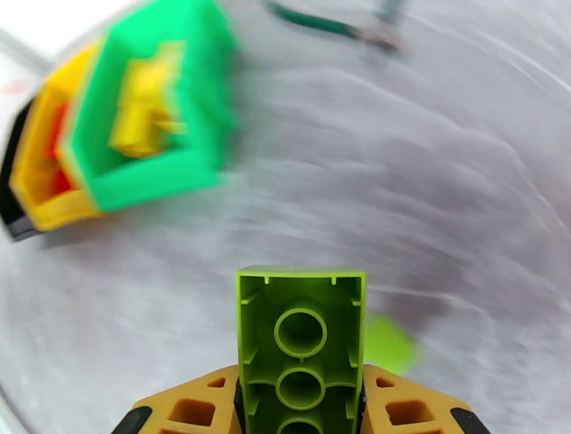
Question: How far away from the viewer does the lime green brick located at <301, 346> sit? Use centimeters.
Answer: 7.4 cm

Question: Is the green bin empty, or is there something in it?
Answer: It is not empty; there are yellow pieces in it.

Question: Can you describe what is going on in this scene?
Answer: A gripper with orange-yellow fingers is holding a lime green toy brick, with its hollow side facing the camera, over a grey surface. In the blurry background, a green bin with yellow pieces sits beside a yellow bin with something red in it, and a black edge shows next to them.

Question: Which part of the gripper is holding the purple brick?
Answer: The brick is lime green, not purple.

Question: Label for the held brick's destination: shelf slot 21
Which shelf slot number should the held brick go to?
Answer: It should go to shelf slot 21.

